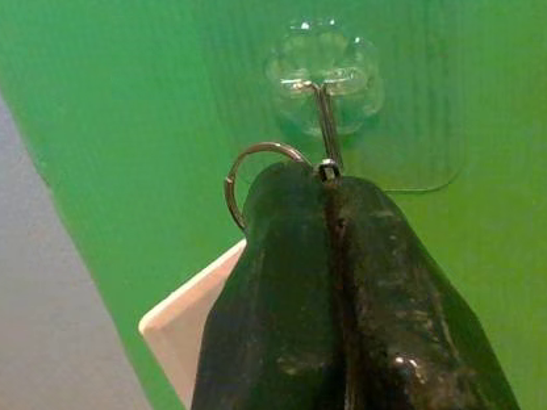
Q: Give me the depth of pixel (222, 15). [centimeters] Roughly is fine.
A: about 12 centimeters
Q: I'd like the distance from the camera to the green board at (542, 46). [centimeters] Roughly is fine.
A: about 10 centimeters
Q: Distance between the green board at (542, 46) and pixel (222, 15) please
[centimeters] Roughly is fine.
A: about 7 centimeters
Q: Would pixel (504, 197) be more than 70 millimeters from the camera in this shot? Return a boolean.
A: true
